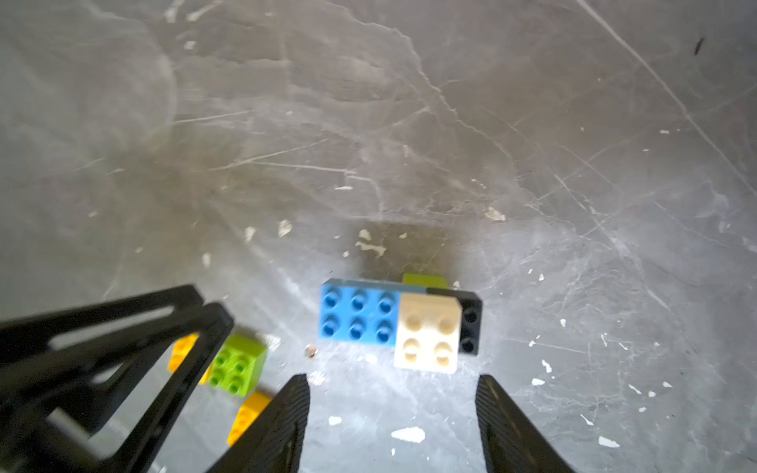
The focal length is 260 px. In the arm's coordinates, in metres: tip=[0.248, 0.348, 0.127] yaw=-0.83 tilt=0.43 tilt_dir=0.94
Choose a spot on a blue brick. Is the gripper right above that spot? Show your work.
Blue brick: at (358, 302)
Going straight down, the gripper lands at: (396, 341)
Offset right in the picture ≈ -0.023 m
Offset up in the picture ≈ 0.013 m
Picture right, in the arm's axes = (cos(yaw), sin(yaw)) = (cos(-0.83), sin(-0.83)) = (0.675, -0.738)
Picture up, in the arm's axes = (-sin(yaw), cos(yaw)) = (0.738, 0.675)
Move = offset right · picture right + offset up · picture up = -0.023 · (0.675, -0.738) + 0.013 · (0.738, 0.675) = (-0.006, 0.026) m
Goal = tip + move = (0.248, 0.348) + (-0.006, 0.026) = (0.242, 0.374) m
Distance to move = √((-0.006)² + 0.026²) = 0.027 m
Lined up (within 0.02 m)? 0.027 ≥ 0.02, so no
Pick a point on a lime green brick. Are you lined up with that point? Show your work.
Lime green brick: at (240, 358)
Going straight down, the gripper lands at: (396, 341)
Offset right in the picture ≈ -0.125 m
Offset up in the picture ≈ -0.044 m
Picture right, in the arm's axes = (cos(yaw), sin(yaw)) = (cos(-0.83), sin(-0.83)) = (0.675, -0.738)
Picture up, in the arm's axes = (-sin(yaw), cos(yaw)) = (0.738, 0.675)
Move = offset right · picture right + offset up · picture up = -0.125 · (0.675, -0.738) + (-0.044) · (0.738, 0.675) = (-0.117, 0.063) m
Goal = tip + move = (0.248, 0.348) + (-0.117, 0.063) = (0.131, 0.411) m
Distance to move = √((-0.117)² + 0.063²) = 0.133 m
Lined up (within 0.02 m)? 0.133 ≥ 0.02, so no
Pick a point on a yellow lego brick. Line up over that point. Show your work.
Yellow lego brick: at (250, 406)
Going straight down, the gripper lands at: (396, 341)
Offset right in the picture ≈ -0.122 m
Offset up in the picture ≈ -0.083 m
Picture right, in the arm's axes = (cos(yaw), sin(yaw)) = (cos(-0.83), sin(-0.83)) = (0.675, -0.738)
Picture up, in the arm's axes = (-sin(yaw), cos(yaw)) = (0.738, 0.675)
Move = offset right · picture right + offset up · picture up = -0.122 · (0.675, -0.738) + (-0.083) · (0.738, 0.675) = (-0.144, 0.034) m
Goal = tip + move = (0.248, 0.348) + (-0.144, 0.034) = (0.104, 0.382) m
Distance to move = √((-0.144)² + 0.034²) = 0.148 m
Lined up before the move (within 0.02 m)? 0.148 ≥ 0.02, so no
